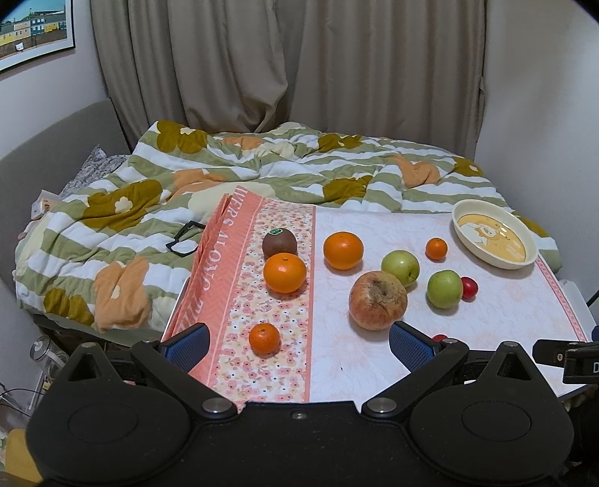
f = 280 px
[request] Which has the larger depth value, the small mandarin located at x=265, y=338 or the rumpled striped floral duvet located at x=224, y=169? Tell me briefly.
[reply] The rumpled striped floral duvet is deeper.
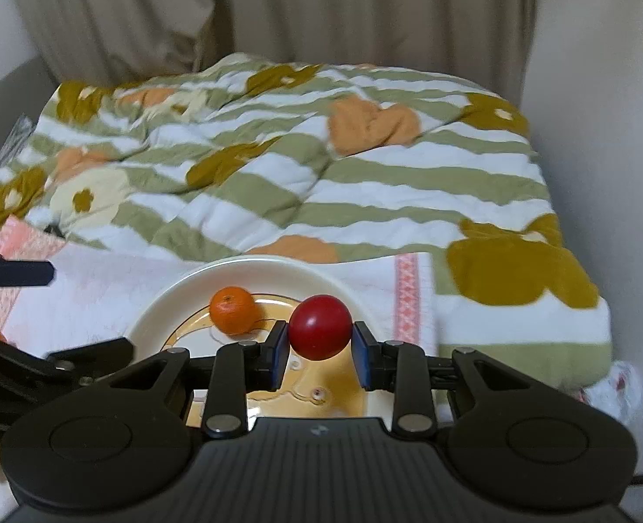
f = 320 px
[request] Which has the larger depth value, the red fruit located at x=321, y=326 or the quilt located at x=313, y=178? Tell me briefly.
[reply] The quilt is deeper.
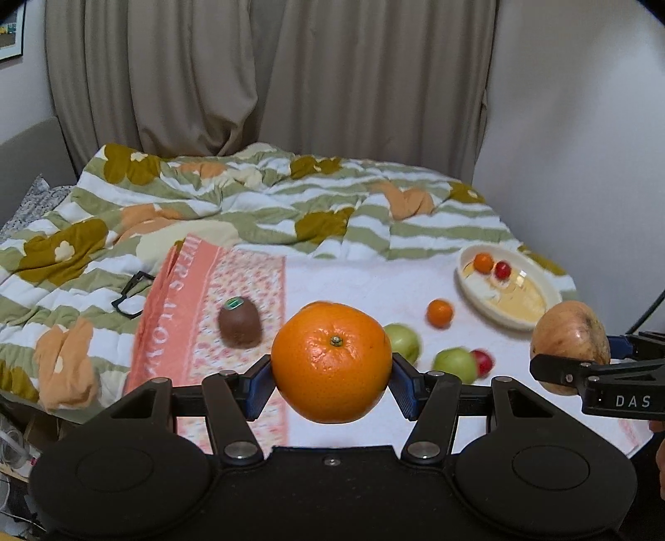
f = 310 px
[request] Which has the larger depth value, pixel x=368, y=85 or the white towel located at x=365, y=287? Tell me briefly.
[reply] Pixel x=368, y=85 is deeper.
